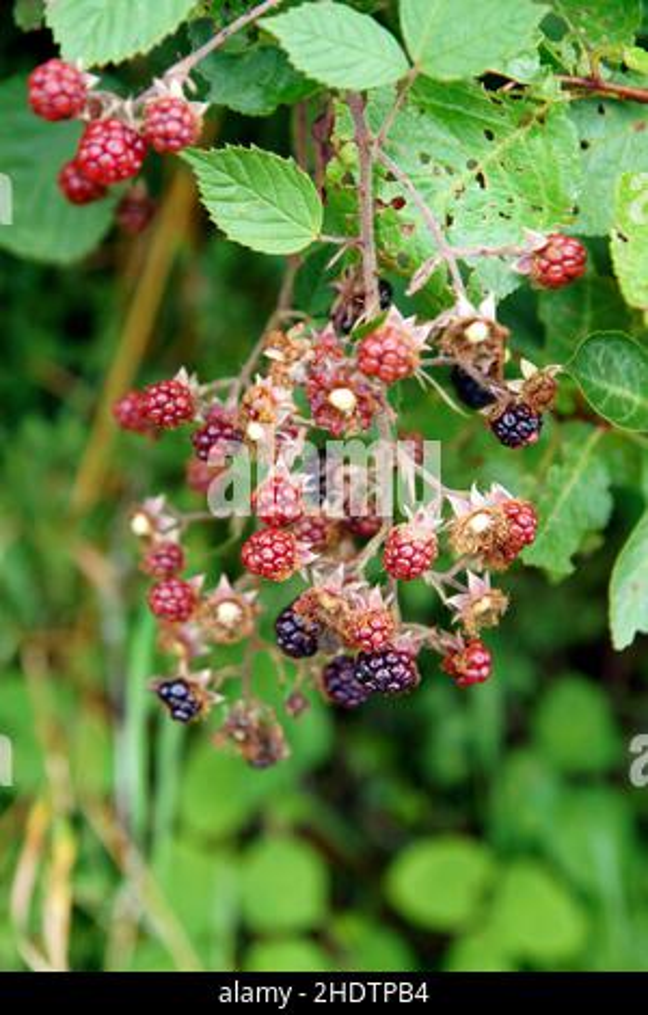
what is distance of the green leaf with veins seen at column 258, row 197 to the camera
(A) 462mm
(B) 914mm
A
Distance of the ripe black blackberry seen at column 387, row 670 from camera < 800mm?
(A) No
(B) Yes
B
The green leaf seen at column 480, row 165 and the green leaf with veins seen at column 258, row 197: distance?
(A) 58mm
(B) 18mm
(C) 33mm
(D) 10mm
A
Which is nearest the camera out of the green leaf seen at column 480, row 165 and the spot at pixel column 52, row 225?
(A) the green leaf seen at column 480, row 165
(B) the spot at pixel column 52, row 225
A
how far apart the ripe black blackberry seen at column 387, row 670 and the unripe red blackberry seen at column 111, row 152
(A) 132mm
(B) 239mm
A
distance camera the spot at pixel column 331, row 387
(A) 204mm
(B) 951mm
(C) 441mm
C
